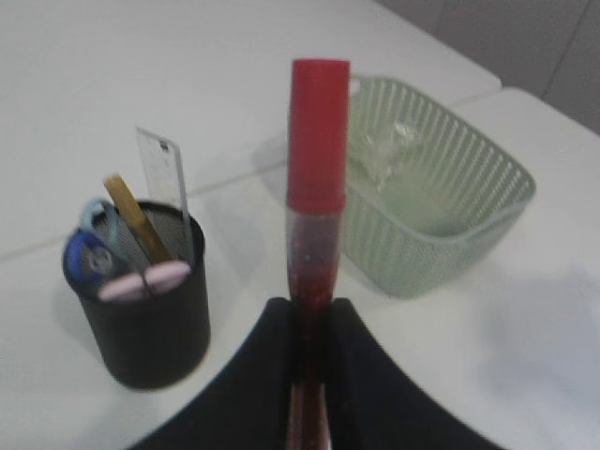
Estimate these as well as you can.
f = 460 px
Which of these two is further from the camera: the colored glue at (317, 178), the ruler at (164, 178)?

Probably the ruler.

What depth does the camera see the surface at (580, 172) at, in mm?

564 millimetres from the camera.

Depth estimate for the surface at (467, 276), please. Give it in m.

The camera is 0.432 metres from the surface at (467, 276).

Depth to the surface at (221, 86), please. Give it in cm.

About 62.7 centimetres from the camera.

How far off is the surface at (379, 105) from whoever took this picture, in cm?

Roughly 50.5 centimetres.

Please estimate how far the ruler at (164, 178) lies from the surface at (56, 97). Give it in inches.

Estimated: 14.6 inches.

